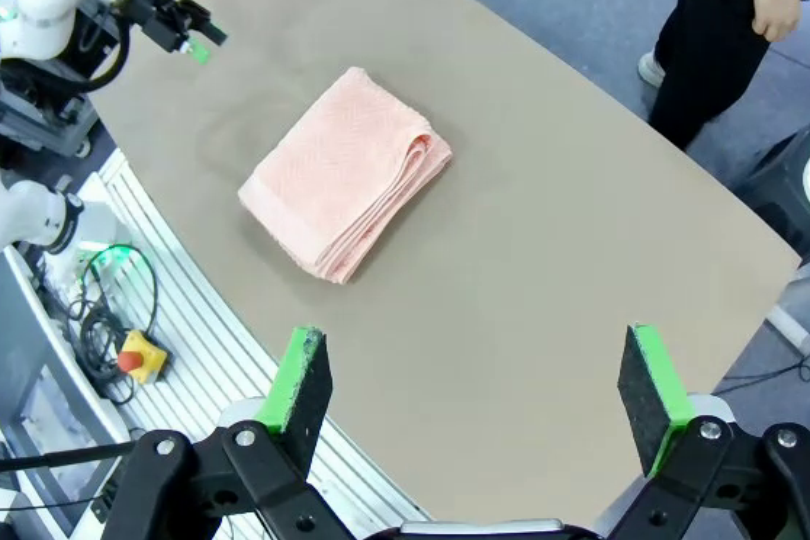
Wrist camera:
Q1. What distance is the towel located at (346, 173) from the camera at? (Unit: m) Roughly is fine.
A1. 0.69 m or so.

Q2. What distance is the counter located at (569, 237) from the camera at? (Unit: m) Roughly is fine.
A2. 0.69 m or so.

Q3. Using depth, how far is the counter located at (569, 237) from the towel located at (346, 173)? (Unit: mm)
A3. Looks like 309 mm.

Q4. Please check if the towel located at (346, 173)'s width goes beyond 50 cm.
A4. no

